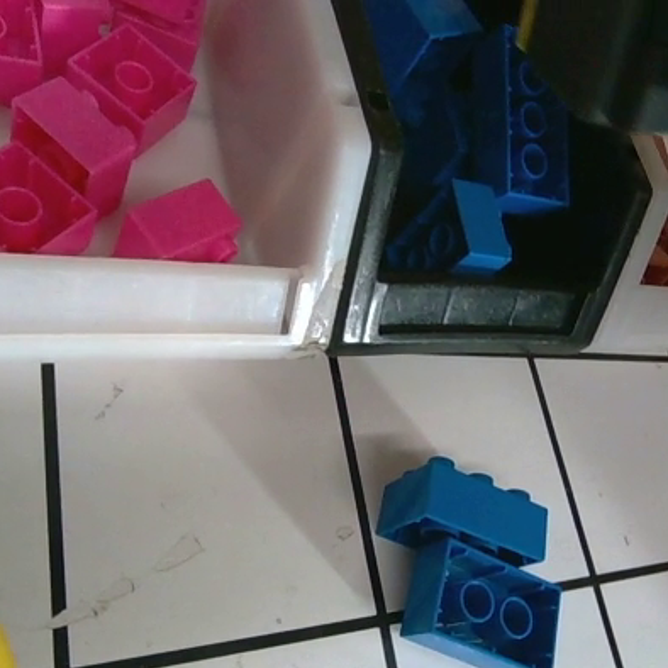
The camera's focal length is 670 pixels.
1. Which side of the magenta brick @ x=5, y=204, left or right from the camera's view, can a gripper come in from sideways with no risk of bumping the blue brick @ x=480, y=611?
left
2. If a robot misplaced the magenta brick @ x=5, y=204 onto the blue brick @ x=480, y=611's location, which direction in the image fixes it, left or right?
left
